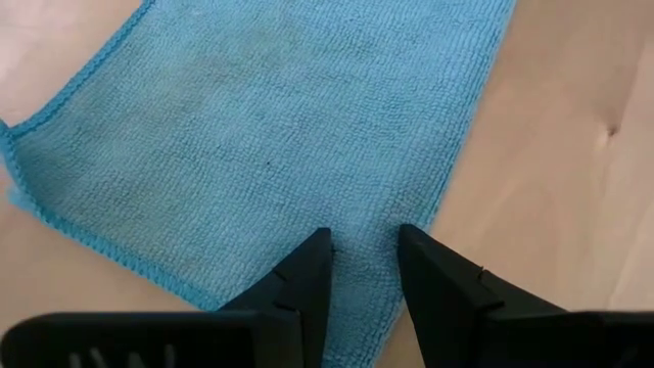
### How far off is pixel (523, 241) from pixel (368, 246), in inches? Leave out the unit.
1.8

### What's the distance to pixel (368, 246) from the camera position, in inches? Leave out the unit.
4.2

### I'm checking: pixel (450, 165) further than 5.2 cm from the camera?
yes

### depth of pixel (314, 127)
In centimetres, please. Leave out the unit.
11.8

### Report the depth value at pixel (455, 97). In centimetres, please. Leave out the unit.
11.4

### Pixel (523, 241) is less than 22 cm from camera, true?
yes

